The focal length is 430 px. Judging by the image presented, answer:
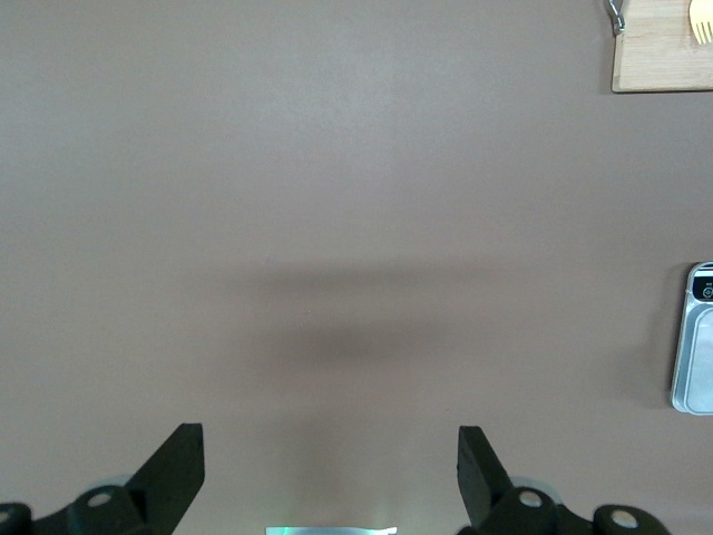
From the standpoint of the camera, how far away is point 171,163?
516mm

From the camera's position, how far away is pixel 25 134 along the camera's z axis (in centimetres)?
51.0

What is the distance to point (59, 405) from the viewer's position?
0.593 meters

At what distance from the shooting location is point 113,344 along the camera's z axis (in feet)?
1.874

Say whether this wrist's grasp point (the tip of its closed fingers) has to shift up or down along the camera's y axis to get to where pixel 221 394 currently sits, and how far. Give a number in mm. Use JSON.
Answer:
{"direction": "down", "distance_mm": 103}

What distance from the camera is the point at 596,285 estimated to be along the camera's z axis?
1.786ft

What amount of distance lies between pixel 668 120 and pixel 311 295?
472mm

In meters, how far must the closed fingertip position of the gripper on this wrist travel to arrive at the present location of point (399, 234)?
0.388

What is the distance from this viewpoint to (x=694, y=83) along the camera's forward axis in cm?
48.3

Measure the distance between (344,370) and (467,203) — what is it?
0.876 ft

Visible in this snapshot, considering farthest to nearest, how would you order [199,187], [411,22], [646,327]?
[646,327]
[199,187]
[411,22]

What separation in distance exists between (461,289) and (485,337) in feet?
0.240

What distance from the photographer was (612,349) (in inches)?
22.19

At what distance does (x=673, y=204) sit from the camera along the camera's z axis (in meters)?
0.520

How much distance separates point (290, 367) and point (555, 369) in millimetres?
353

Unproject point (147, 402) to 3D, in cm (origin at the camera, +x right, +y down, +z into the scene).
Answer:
(-29.2, 18.0, 59.1)

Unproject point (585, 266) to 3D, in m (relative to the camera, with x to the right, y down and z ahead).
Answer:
(0.283, -0.007, 0.539)

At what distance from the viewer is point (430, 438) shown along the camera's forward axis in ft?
1.962

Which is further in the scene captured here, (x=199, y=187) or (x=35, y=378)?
(x=35, y=378)

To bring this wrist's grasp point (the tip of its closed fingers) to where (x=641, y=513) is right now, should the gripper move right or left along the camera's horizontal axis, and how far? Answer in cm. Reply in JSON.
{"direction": "right", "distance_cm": 7.4}

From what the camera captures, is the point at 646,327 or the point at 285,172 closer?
the point at 285,172

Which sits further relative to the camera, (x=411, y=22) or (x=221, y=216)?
(x=221, y=216)

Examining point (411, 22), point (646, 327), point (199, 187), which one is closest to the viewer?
point (411, 22)

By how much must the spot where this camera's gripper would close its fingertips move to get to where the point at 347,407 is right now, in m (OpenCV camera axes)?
(-0.007, 0.122, 0.424)

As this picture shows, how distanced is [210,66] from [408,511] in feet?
2.121

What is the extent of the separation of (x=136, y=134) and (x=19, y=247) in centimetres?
21.5

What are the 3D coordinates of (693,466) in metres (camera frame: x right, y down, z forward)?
(0.468, 0.273, 0.602)
